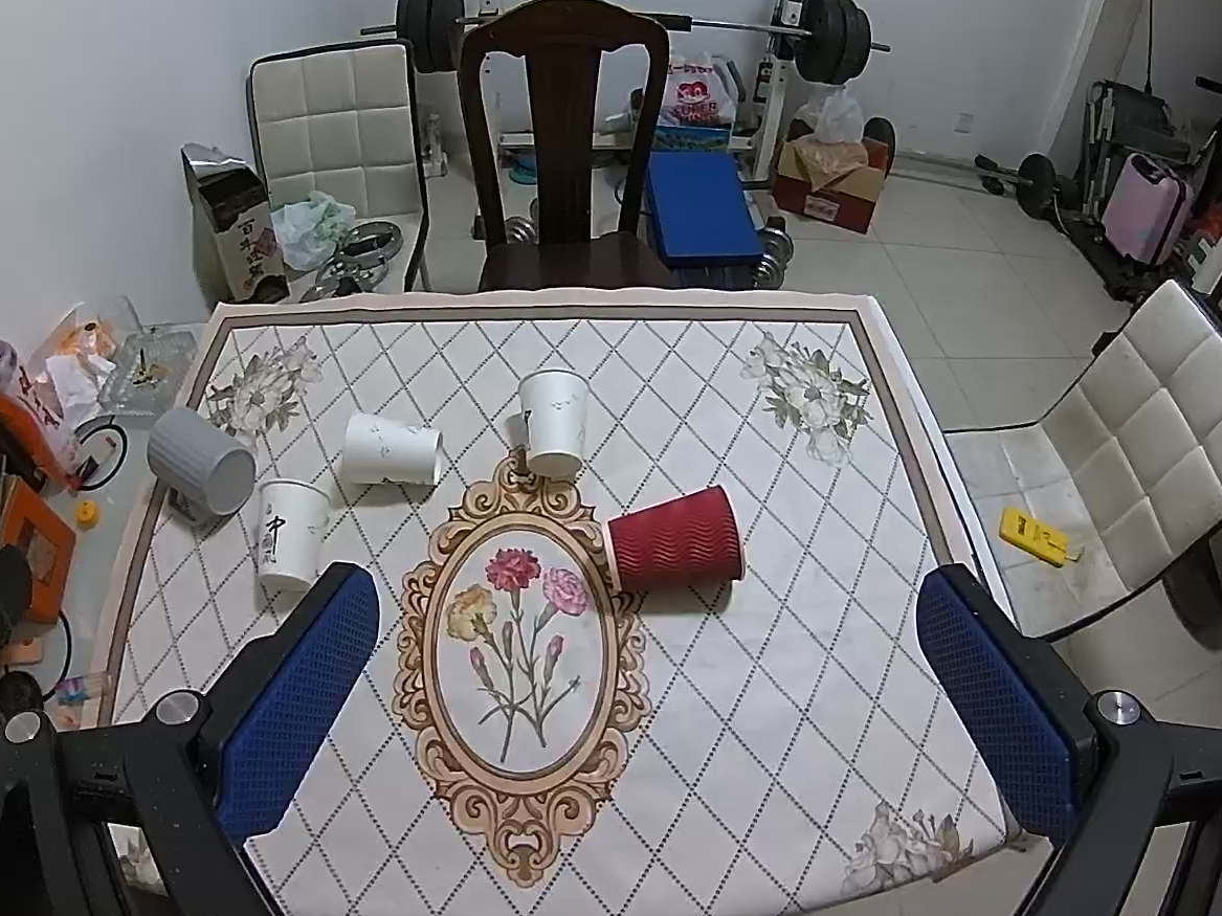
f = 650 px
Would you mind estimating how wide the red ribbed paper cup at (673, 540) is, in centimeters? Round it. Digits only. 7
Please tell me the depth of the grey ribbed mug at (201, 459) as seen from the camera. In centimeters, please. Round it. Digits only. 51
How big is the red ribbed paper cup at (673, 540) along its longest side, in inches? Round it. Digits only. 4
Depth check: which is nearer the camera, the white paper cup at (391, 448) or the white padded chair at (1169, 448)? white paper cup
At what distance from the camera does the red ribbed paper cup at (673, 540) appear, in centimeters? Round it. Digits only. 52
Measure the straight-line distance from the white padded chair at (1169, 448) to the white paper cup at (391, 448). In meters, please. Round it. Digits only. 1.14
